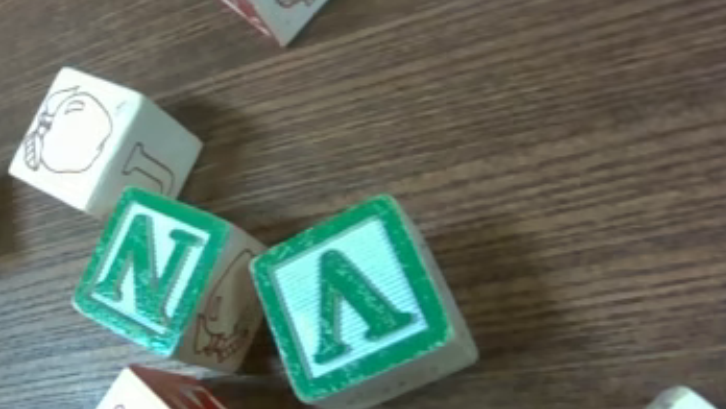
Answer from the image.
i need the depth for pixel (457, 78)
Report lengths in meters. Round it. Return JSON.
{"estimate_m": 0.16}

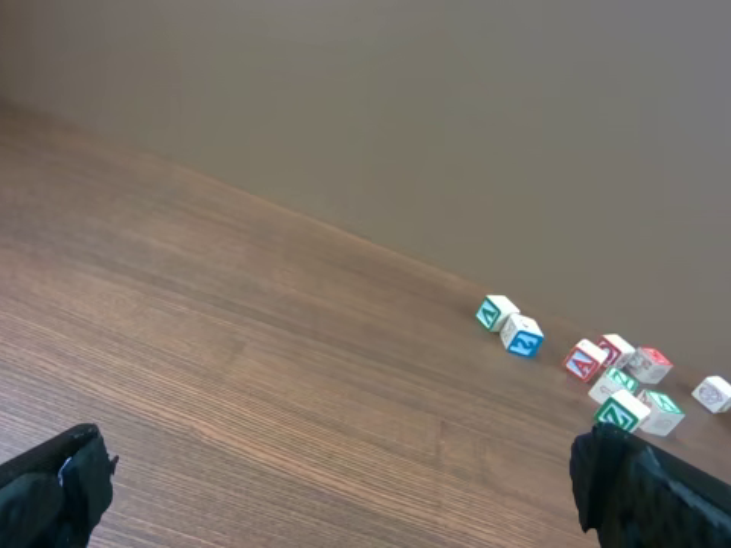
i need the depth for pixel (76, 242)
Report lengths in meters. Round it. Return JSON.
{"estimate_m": 0.41}

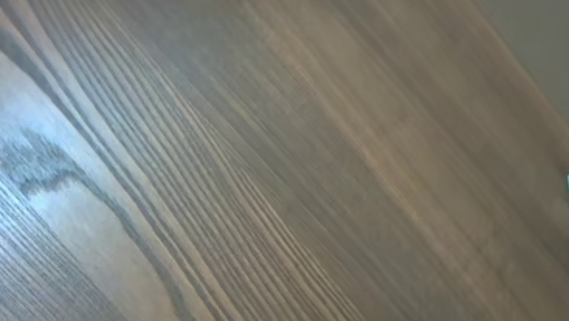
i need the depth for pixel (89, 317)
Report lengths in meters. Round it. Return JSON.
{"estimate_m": 0.34}

